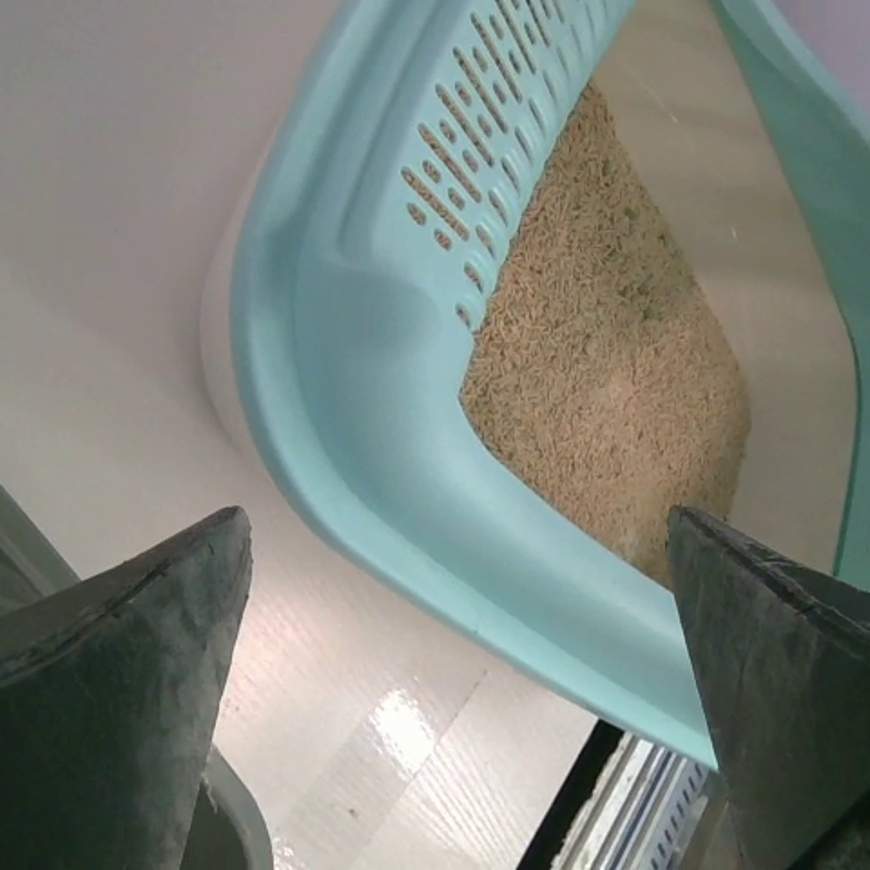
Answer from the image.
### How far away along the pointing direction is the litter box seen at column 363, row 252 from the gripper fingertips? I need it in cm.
Approx. 8.0 cm.

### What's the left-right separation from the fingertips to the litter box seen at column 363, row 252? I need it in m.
Left: 0.026 m.

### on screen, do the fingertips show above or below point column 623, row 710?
Above.

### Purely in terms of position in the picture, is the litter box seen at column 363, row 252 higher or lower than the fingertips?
Higher.

